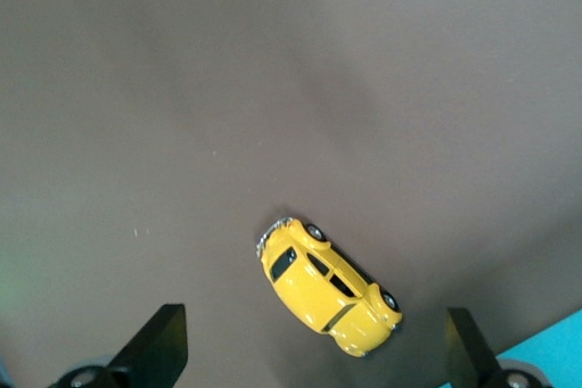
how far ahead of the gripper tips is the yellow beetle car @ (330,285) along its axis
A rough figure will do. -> About 11 cm
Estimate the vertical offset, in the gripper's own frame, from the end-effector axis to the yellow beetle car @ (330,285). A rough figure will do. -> Down by 4 cm
